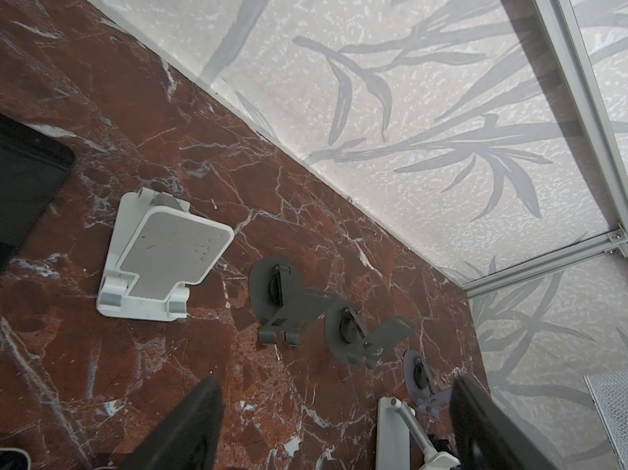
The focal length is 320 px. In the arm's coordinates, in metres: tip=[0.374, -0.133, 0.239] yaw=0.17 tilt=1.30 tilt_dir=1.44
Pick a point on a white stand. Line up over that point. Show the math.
White stand: at (168, 245)
Going straight down, the gripper lands at: (89, 458)
Gap right in the image ≈ -0.020 m, after correcting for the viewing angle (in raw pixels, the point is right of the landing spot)
Gap up in the image ≈ 0.116 m
Image right, in the arm's axes = (cos(yaw), sin(yaw)) = (cos(0.17), sin(0.17)) = (0.986, 0.169)
Image up, in the arm's axes = (-sin(yaw), cos(yaw)) = (-0.169, 0.986)
Move = gap right * image right + gap up * image up = -0.020 * (0.986, 0.169) + 0.116 * (-0.169, 0.986) = (-0.039, 0.111) m
Goal = tip + move = (0.374, -0.133) + (-0.039, 0.111) = (0.335, -0.022) m
Length of the move = sqrt((-0.039)^2 + 0.111^2) = 0.118 m
Lined up to begin with (within 0.02 m)? 0.118 >= 0.02, so no
